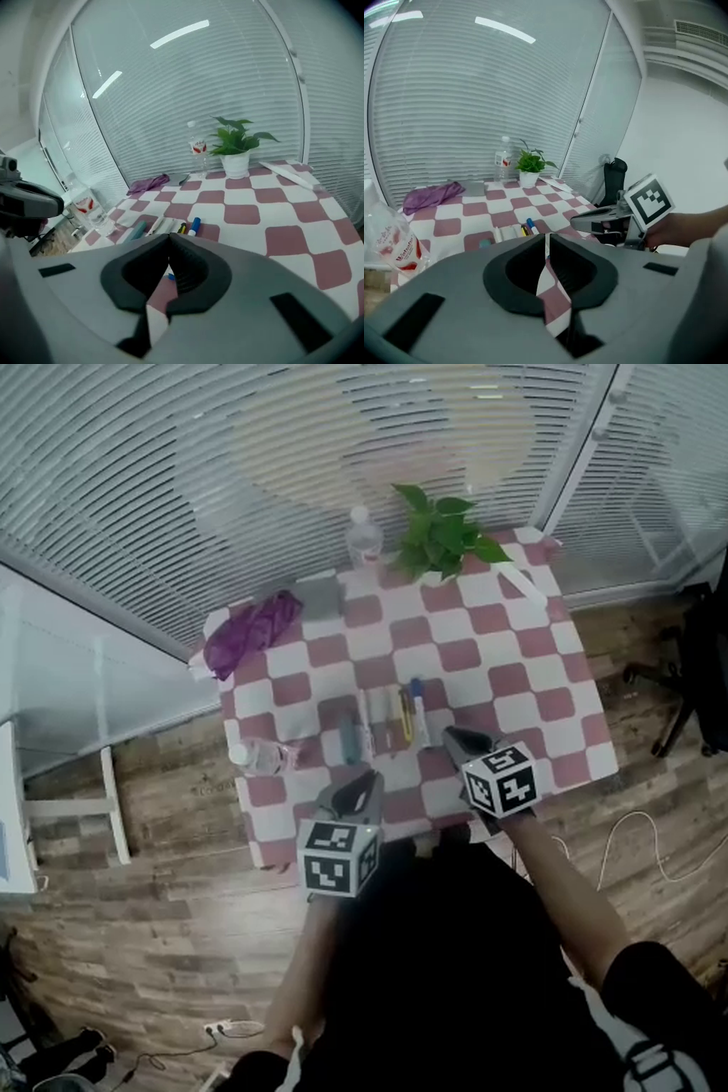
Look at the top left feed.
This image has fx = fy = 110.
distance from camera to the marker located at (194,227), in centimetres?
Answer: 23.9 centimetres
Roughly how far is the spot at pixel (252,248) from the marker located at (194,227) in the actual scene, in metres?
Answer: 0.129 metres
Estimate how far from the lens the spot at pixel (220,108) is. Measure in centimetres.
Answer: 38.6 centimetres
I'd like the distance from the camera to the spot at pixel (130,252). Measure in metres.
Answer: 0.060 metres
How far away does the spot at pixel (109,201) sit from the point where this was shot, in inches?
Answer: 42.4 inches
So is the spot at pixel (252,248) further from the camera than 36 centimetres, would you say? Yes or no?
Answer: No
